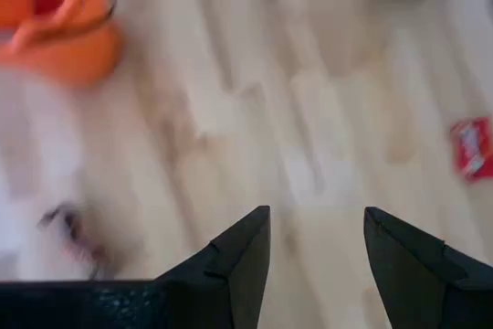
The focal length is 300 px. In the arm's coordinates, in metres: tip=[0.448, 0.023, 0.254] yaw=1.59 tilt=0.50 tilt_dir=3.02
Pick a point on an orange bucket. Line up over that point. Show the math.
Orange bucket: pixel (61, 32)
Where the gripper would land: (285, 214)
Error right in the picture ≈ -0.183 m
Error up in the picture ≈ 0.142 m
Picture right, in the arm's axes = (cos(yaw), sin(yaw)) = (cos(1.59), sin(1.59)) = (-0.019, 1.000)
Picture up, in the arm's axes = (-sin(yaw), cos(yaw)) = (-1.000, -0.019)
Move = error right × picture right + error up × picture up = -0.183 × (-0.019, 1.000) + 0.142 × (-1.000, -0.019) = (-0.139, -0.186) m
Goal = tip + move = (0.448, 0.023) + (-0.139, -0.186) = (0.309, -0.163) m
Distance to move = √((-0.139)² + (-0.186)²) = 0.232 m
Lined up already (within 0.02 m)? 0.232 ≥ 0.02, so no
